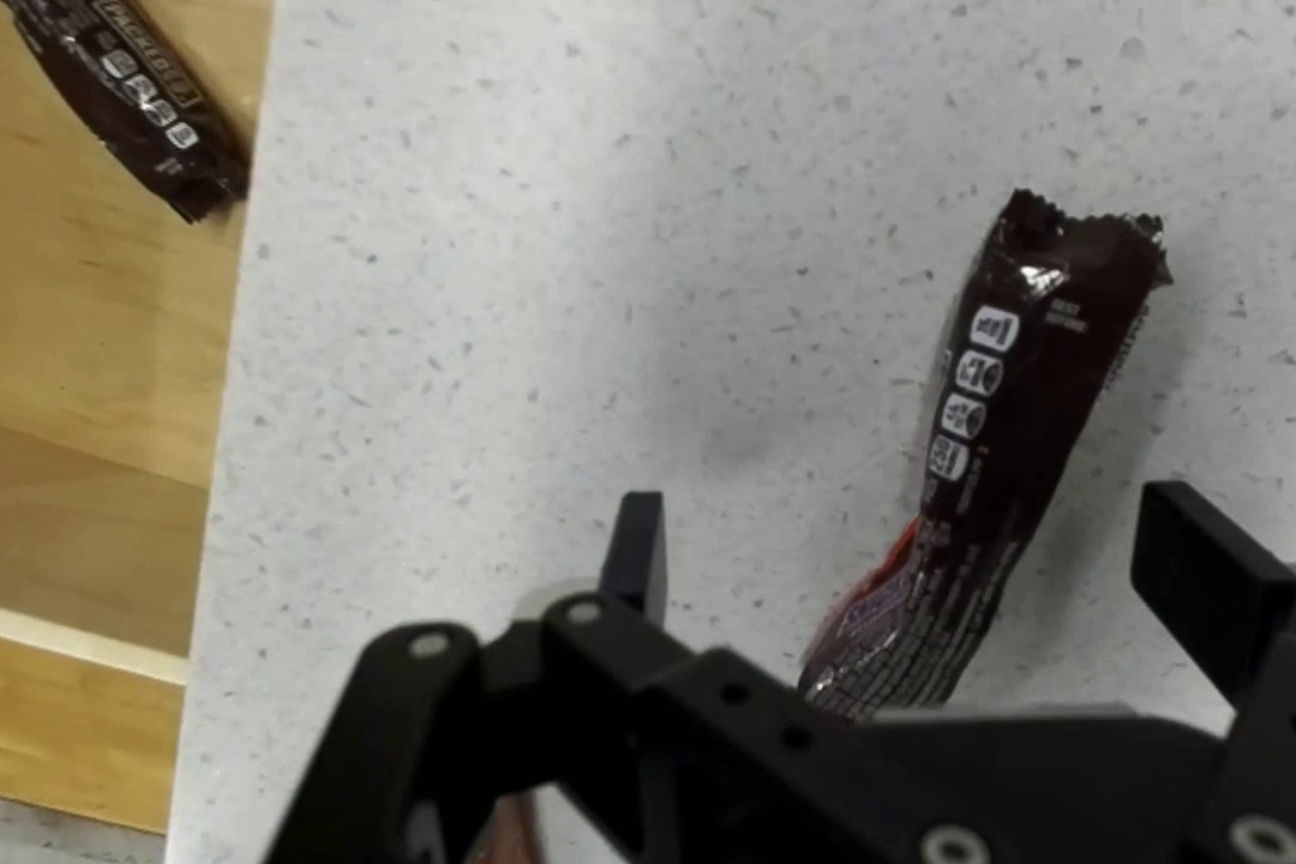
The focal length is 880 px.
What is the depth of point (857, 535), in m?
0.20
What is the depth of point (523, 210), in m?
0.17
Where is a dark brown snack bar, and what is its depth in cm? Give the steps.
Pixel: (112, 67)
Edge pixels: (88, 125), (174, 58)
Size in the image = √((174 − 88)² + (125 − 58)²) = 109 px
True size ≈ 3.5 cm
Depth = focal length × true size ÷ size in the image = 880 × 3.5 ÷ 109 = 28.3 cm
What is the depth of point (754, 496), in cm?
19.8
